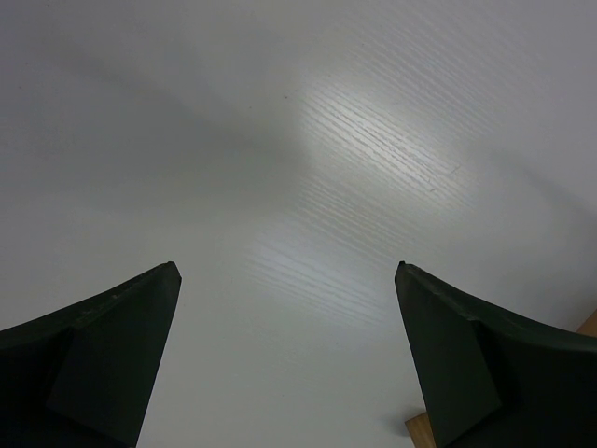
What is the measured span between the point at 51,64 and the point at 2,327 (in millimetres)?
181

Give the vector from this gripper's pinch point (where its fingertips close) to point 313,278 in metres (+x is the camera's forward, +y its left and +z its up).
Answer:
(0.117, -0.015, -0.021)

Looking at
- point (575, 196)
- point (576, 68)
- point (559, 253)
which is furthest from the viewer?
point (559, 253)

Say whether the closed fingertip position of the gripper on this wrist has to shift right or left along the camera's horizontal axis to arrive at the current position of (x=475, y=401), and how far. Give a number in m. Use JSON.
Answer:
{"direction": "right", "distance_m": 0.045}

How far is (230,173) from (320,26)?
9.7cm

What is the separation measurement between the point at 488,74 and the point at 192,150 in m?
0.185

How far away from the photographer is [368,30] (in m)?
0.202

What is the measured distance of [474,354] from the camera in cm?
8.0

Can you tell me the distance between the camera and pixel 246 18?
0.629ft

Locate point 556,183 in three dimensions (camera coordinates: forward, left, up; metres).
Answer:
(0.261, -0.184, 0.030)

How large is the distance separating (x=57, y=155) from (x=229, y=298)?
13.9cm

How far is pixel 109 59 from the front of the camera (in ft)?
0.625

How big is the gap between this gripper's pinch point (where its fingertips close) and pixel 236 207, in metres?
0.097

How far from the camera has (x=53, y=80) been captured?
0.191 m

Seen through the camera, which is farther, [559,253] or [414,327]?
[559,253]

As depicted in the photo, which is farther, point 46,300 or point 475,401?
point 46,300

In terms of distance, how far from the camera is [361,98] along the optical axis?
0.217 metres

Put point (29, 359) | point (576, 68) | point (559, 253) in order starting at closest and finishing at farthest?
point (29, 359) → point (576, 68) → point (559, 253)

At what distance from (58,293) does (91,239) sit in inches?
1.94

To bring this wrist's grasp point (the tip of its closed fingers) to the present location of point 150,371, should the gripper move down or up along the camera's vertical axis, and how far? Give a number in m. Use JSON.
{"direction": "down", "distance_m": 0.030}

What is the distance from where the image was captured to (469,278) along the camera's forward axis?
0.940ft

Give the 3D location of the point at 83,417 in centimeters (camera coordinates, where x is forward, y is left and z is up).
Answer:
(8.5, 5.1, -4.5)

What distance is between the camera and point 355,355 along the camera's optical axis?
11.98 inches

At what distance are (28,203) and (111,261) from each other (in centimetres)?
5.8

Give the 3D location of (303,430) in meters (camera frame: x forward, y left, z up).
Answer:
(0.335, -0.002, -0.190)

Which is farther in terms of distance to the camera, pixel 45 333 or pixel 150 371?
pixel 150 371

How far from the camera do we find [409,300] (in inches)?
5.05
